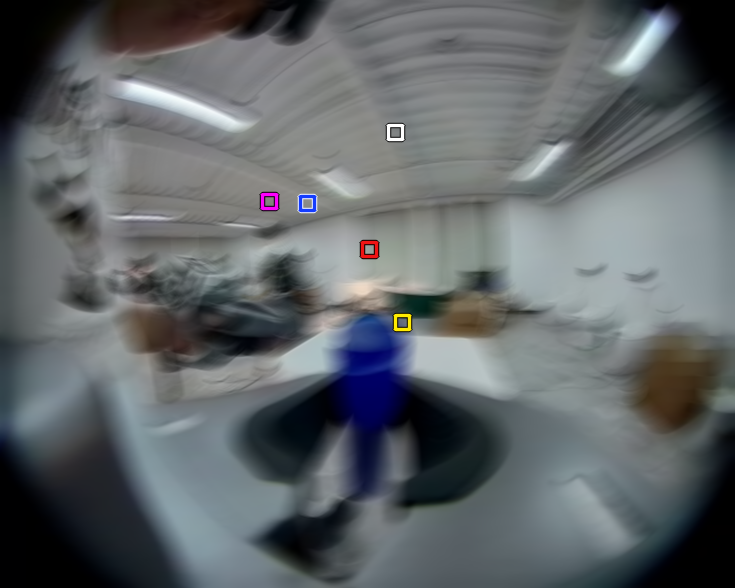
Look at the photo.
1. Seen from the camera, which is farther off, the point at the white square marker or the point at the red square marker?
The point at the red square marker
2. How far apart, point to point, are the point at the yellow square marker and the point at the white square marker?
About 3.25 meters
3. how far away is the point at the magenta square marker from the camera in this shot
About 3.75 meters
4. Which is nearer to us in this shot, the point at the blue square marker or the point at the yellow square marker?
The point at the yellow square marker
